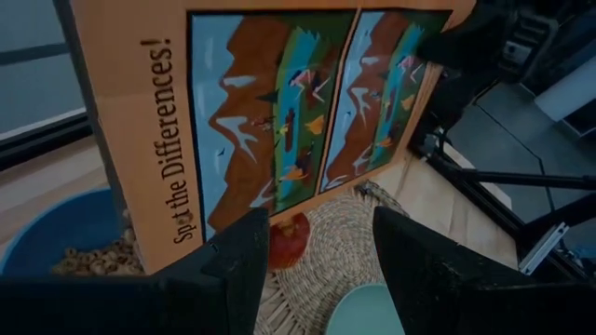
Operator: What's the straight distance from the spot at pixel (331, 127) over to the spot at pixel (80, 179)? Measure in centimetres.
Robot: 28.3 centimetres
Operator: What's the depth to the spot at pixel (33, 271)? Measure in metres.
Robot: 0.225 metres
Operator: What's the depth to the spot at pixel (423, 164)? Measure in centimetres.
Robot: 73.9 centimetres
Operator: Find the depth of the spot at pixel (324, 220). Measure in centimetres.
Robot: 46.9 centimetres
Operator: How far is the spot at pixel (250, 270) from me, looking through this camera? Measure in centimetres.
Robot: 7.8 centimetres
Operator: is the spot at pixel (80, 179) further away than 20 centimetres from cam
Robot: yep
